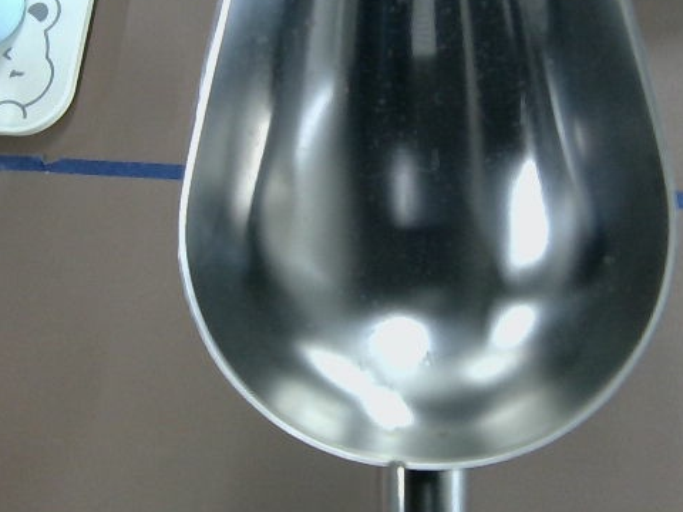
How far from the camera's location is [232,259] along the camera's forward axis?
119 mm

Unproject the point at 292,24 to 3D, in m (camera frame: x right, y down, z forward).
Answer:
(-0.010, -0.049, 0.138)

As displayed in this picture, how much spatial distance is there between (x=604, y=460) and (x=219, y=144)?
295 mm

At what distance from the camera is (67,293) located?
392mm

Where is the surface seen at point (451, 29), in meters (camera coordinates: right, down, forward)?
(0.022, -0.046, 0.130)

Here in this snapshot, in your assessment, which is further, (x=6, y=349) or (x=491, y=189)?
(x=6, y=349)

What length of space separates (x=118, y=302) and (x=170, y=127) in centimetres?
11.0

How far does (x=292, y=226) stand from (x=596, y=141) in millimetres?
58

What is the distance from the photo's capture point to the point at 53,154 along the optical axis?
0.410m

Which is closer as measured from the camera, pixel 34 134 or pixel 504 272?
pixel 504 272

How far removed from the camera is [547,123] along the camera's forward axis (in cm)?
12.3

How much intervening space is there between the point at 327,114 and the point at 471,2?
0.038 metres

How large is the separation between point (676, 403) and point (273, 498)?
216mm

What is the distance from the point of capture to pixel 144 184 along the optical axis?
39.9 centimetres

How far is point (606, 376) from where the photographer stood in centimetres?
10.6

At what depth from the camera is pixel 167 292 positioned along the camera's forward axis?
15.15 inches

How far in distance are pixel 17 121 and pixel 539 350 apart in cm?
39.5

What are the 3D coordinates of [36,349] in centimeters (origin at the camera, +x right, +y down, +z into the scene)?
(-17.6, 5.4, 38.9)

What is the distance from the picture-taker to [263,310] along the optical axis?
0.118m

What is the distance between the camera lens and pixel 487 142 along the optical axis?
12.5cm

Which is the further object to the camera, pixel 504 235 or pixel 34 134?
pixel 34 134
